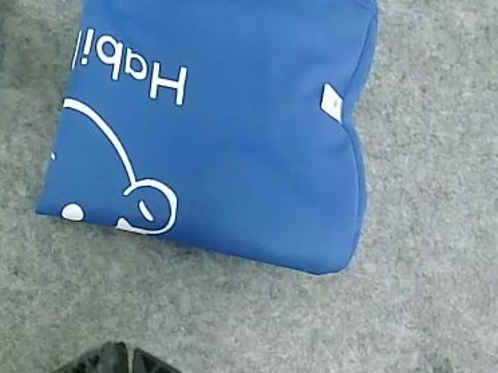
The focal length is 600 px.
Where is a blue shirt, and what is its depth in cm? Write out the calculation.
Position in the image: (222, 118)
Opposite edges: (72, 61), (352, 121)
Span in pixels = √((352 - 72)² + (121 - 61)²) = 286 px
Real span ≈ 14.3 cm
Depth = focal length · real span / span in pixels = 600 · 14.3 / 286 = 30.0 cm
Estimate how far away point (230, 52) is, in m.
0.30
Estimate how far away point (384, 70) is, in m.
0.35
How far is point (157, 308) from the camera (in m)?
0.29
